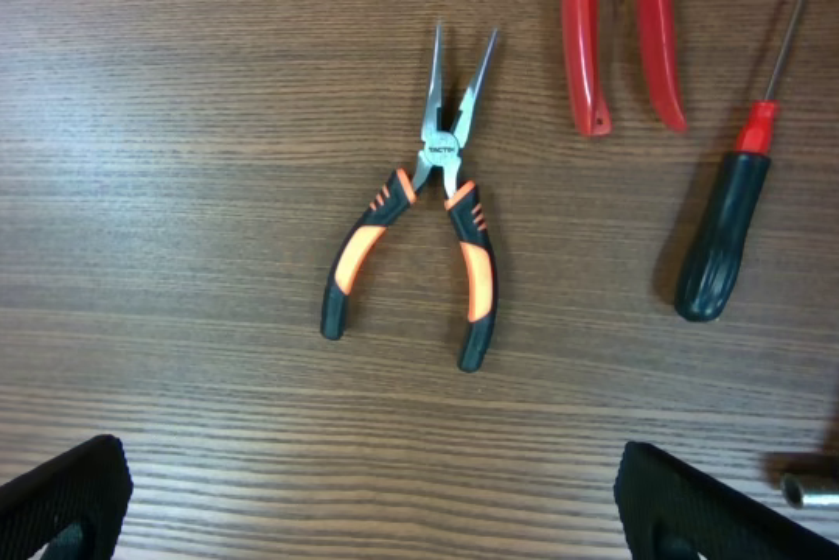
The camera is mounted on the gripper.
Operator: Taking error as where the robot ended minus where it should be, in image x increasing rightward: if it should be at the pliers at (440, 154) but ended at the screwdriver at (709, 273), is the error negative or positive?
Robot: positive
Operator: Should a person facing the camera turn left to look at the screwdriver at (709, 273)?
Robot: yes
